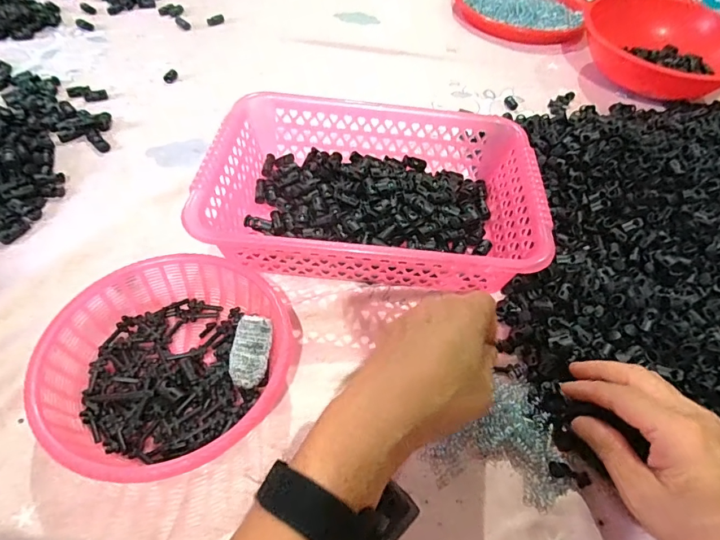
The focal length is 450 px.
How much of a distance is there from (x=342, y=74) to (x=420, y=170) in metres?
0.259

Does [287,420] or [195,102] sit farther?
[195,102]

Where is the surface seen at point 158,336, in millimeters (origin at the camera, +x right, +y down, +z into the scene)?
(-165, 55, 376)

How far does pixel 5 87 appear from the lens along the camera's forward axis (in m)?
0.592

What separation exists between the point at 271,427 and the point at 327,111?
0.328m

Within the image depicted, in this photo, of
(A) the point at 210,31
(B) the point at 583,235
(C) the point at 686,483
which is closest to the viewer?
(C) the point at 686,483

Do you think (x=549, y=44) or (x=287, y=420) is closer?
(x=287, y=420)

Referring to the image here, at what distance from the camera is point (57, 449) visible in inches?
11.05

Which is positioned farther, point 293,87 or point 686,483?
point 293,87

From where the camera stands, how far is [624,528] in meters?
0.301

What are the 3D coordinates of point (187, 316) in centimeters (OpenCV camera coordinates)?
(-14.8, 4.0, 39.2)

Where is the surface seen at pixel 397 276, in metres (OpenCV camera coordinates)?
(0.034, 0.006, 0.397)

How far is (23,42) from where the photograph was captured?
26.22 inches

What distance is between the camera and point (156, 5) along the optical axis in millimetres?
764

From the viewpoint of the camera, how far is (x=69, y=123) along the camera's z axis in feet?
1.768

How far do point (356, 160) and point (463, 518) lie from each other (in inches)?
14.32

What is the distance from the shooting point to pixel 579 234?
46.6 cm

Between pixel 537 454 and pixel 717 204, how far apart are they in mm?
332

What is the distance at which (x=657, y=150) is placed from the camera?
1.527 ft

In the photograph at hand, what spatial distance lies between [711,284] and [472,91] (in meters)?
0.404

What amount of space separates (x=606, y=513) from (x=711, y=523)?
74 mm

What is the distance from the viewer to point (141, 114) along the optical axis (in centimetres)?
57.2

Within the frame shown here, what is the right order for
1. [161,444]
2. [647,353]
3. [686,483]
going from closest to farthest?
[686,483] < [161,444] < [647,353]
